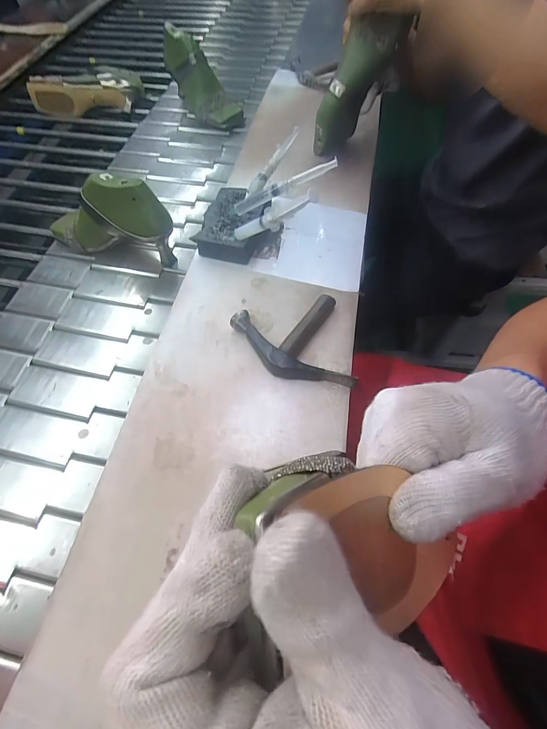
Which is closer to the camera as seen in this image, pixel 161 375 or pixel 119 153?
pixel 161 375

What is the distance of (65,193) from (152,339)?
0.45m

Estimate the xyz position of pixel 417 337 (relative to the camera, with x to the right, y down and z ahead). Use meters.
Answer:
(0.457, -0.087, 1.106)

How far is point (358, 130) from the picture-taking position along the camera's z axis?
70.3 cm

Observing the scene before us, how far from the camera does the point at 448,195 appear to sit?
2.410ft

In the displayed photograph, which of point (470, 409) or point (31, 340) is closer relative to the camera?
point (470, 409)

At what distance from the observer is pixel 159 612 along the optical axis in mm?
104

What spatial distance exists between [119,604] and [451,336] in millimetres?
1085

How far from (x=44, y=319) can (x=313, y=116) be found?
68.0 cm

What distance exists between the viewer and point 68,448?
43.8 centimetres

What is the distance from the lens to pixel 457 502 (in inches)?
6.34

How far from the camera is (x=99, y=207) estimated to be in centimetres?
51.9

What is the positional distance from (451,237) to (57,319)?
0.76 metres

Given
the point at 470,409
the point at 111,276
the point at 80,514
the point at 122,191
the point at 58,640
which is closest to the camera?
the point at 470,409

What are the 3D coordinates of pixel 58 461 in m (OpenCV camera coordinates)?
(-0.267, 0.120, 0.432)

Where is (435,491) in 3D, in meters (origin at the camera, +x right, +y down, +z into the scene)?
(0.076, 0.060, 0.163)

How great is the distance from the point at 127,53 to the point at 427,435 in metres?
1.43

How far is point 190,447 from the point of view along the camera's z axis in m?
0.38

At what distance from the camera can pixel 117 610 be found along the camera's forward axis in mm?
309

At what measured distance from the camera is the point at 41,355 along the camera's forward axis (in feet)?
1.68

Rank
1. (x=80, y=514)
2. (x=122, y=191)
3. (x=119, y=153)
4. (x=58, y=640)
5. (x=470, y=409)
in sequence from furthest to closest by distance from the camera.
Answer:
1. (x=119, y=153)
2. (x=122, y=191)
3. (x=80, y=514)
4. (x=58, y=640)
5. (x=470, y=409)

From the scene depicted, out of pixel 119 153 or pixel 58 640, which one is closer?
pixel 58 640

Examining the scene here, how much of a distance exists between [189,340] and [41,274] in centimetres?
34.6
